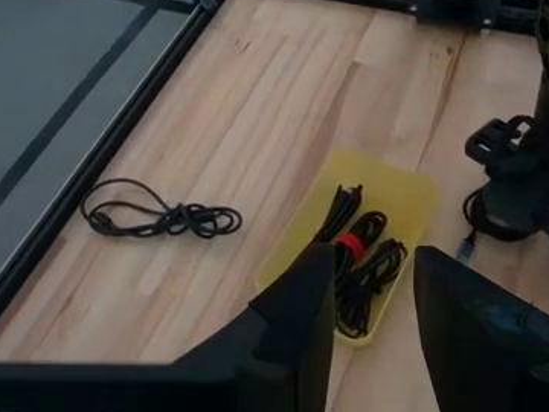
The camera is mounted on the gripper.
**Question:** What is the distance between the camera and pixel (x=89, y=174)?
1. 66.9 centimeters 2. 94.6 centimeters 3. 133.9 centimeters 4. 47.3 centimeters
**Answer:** 1

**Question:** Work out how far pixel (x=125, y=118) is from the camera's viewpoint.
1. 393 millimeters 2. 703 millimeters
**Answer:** 2

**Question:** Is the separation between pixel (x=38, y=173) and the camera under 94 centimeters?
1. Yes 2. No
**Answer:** 2

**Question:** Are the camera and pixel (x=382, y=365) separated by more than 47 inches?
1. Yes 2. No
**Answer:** 2

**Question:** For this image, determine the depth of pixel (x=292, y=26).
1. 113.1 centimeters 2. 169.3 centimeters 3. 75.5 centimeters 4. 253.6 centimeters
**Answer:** 3

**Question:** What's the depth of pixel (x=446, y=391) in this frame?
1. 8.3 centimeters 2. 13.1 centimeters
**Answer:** 1

